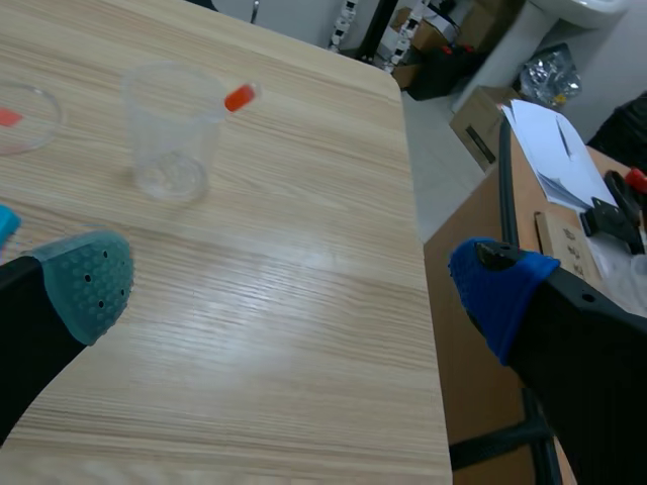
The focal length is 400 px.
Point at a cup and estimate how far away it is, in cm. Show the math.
Pixel: (176, 110)
Endpoints: (172, 61), (179, 199)
Size in pixels = √((179 − 172)² + (199 − 61)²) = 138 px
Actual size ≈ 11.1 cm
Distance = focal length × actual size / size in pixels = 400 × 11.1 / 138 = 32.2 cm
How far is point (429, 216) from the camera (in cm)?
161.6
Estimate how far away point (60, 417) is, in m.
0.235
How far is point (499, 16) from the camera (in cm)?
197.0
